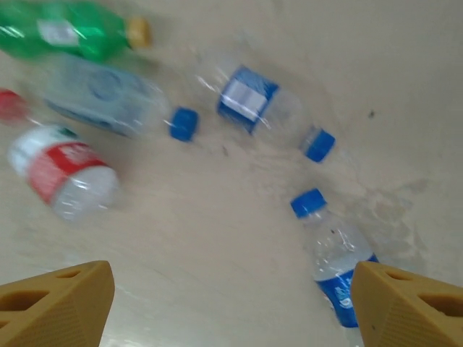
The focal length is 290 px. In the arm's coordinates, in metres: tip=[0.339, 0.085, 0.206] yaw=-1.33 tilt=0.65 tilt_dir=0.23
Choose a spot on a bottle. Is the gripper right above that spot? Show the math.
Bottle: pixel (340, 246)
Spot straight below the gripper: (231, 239)
Error right in the picture: about 0.089 m
Error up in the picture: about -0.001 m
Picture right, in the arm's axes = (cos(yaw), sin(yaw)) = (cos(-1.33), sin(-1.33)) = (0.238, -0.971)
Picture up, in the arm's axes = (-sin(yaw), cos(yaw)) = (0.971, 0.238)
Move = error right * picture right + error up * picture up = 0.089 * (0.238, -0.971) + (-0.001) * (0.971, 0.238) = (0.020, -0.087) m
New position = tip + move = (0.339, 0.085) + (0.020, -0.087) = (0.359, -0.002) m
Distance to move = sqrt(0.020^2 + (-0.087)^2) = 0.089 m
Lined up (within 0.02 m)? 0.089 >= 0.02, so no
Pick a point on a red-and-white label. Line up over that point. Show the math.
Red-and-white label: pixel (56, 163)
Spot straight below the gripper: (231, 239)
Error right in the picture: about -0.147 m
Error up in the picture: about 0.066 m
Picture right, in the arm's axes = (cos(yaw), sin(yaw)) = (cos(-1.33), sin(-1.33)) = (0.238, -0.971)
Picture up, in the arm's axes = (-sin(yaw), cos(yaw)) = (0.971, 0.238)
Move = error right * picture right + error up * picture up = -0.147 * (0.238, -0.971) + 0.066 * (0.971, 0.238) = (0.029, 0.158) m
New position = tip + move = (0.339, 0.085) + (0.029, 0.158) = (0.368, 0.243) m
Distance to move = sqrt(0.029^2 + 0.158^2) = 0.161 m
Lined up already (within 0.02 m)? 0.161 >= 0.02, so no
